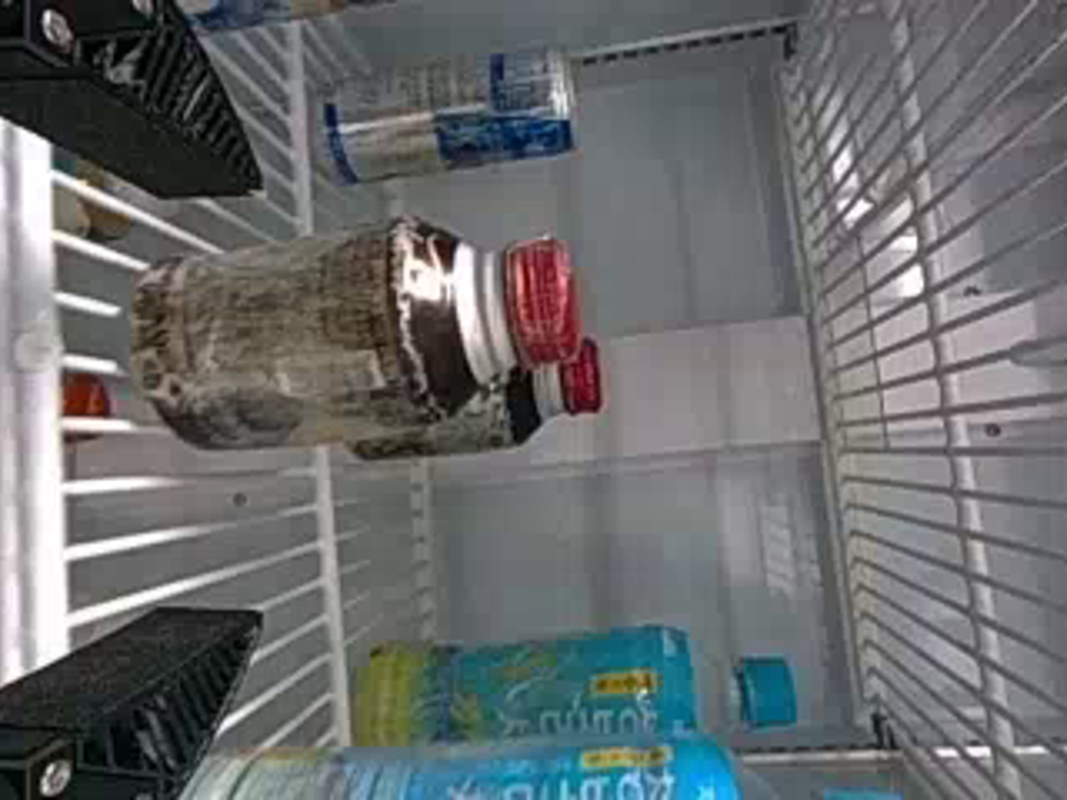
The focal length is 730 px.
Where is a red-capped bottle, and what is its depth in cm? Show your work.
Pixel: (321, 341)
Edge pixels: (134, 372), (574, 297)
Apparent size = √((574 - 134)² + (372 - 297)²) = 446 px
Physical size ≈ 12.8 cm
Distance from the camera = focal length × physical size / apparent size = 730 × 12.8 / 446 = 21.0 cm
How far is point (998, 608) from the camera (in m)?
0.46
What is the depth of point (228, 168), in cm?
16.9
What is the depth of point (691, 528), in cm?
49.8
